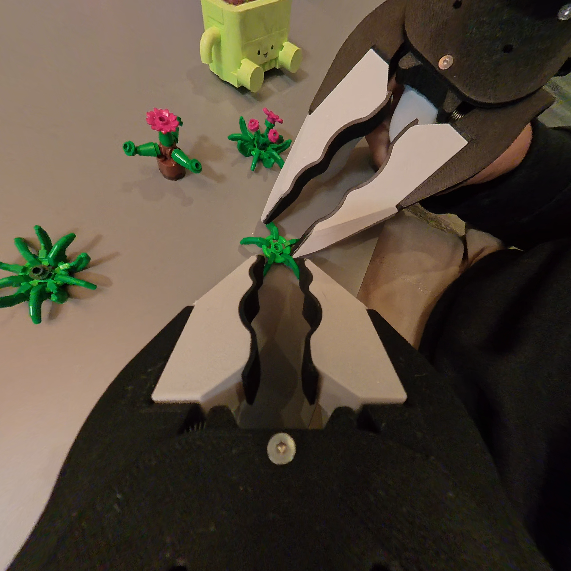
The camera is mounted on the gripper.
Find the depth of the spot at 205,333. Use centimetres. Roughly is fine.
Its depth is about 8 cm.
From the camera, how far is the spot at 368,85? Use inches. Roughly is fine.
About 5 in from the camera.
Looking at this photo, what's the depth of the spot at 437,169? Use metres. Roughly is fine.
That's 0.12 m.
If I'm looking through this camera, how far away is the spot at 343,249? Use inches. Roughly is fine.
Estimated at 7 in.
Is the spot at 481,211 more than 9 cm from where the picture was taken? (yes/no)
Yes
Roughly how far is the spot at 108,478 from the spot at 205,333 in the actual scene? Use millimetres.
Roughly 42 mm in a straight line.
